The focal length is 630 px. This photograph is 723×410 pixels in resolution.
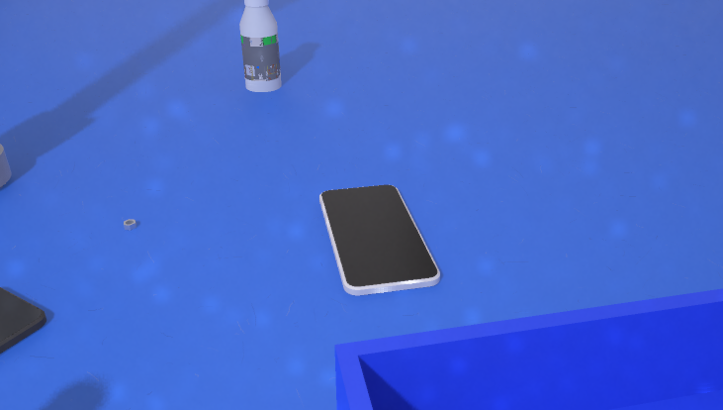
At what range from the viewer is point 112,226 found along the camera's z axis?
554 mm

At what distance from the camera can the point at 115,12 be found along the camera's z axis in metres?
1.228

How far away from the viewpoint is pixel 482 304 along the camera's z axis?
0.459 meters

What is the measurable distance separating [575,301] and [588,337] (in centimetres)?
13.1

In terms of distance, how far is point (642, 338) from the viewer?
0.344 metres

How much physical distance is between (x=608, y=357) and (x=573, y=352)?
0.024 meters

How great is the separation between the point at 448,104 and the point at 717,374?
1.628 ft

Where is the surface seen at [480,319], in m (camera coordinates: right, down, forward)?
(0.083, 0.080, 0.444)

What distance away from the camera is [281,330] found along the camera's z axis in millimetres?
436

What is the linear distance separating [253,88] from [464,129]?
29.1 centimetres

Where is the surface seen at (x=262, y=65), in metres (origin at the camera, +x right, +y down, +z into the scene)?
(-0.128, -0.180, 0.826)

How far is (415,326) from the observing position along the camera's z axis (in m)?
0.438

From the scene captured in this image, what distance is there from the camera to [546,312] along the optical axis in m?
0.450

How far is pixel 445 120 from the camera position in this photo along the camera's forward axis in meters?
0.758

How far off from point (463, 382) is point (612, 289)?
0.645 ft

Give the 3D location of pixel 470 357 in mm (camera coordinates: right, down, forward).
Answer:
(56, 78, 324)

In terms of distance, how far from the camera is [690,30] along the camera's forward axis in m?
1.107
